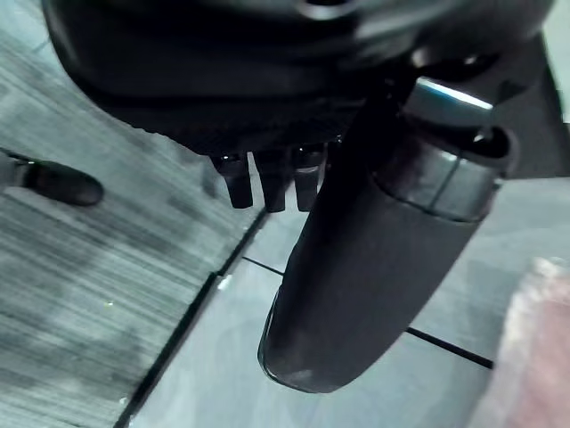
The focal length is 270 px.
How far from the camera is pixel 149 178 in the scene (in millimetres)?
624

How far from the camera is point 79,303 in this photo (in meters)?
0.569

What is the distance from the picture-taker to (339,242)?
6.2 centimetres

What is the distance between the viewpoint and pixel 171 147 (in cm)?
64.5

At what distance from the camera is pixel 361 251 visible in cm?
6.0

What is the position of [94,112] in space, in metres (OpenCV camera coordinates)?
(-0.419, -0.231, 0.561)

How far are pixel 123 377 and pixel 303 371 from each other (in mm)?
742

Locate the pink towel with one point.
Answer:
(531, 356)

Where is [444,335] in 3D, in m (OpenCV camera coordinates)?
(0.168, 0.126, 0.309)

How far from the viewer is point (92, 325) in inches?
23.00

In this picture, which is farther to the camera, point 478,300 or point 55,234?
point 55,234

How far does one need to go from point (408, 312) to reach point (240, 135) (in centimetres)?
6.4

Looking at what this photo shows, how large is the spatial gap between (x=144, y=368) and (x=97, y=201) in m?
0.405

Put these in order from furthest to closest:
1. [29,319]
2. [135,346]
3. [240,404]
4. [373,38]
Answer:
[135,346]
[29,319]
[240,404]
[373,38]

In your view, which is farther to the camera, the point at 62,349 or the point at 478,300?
the point at 62,349

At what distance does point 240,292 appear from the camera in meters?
0.690

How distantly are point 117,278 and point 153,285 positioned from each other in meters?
0.077

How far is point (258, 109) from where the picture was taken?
0.062m
